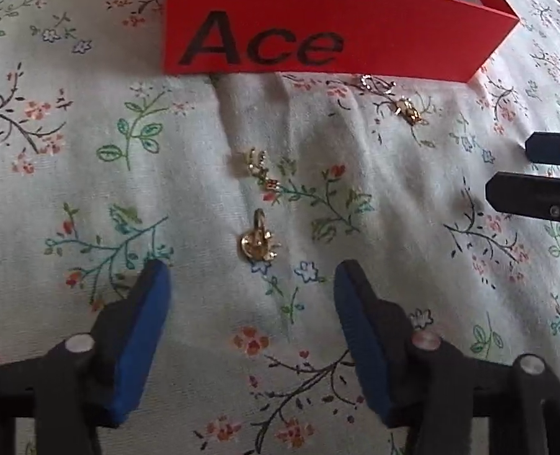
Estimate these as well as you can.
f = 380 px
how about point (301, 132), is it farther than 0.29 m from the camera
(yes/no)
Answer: no
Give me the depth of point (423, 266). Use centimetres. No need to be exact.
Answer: That's 14 cm.
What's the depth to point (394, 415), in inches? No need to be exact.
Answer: 3 in.
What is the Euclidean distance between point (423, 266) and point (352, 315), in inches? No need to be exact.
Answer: The distance is about 2 in.
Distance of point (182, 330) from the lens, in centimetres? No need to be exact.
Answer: Somewhere near 12 cm.
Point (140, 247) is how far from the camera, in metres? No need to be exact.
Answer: The camera is 0.13 m from point (140, 247).
